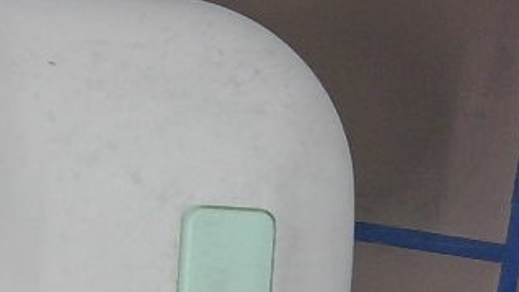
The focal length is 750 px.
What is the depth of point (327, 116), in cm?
21.4
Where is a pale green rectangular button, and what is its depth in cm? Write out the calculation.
Location: (227, 240)
Edges: (178, 285), (269, 290)
Apparent span = √((269 - 178)² + (290 - 285)²) = 91 px
Physical span ≈ 2.5 cm
Depth = focal length · physical span / apparent span = 750 · 2.5 / 91 = 20.6 cm
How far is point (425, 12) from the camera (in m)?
0.386
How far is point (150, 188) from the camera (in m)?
0.203
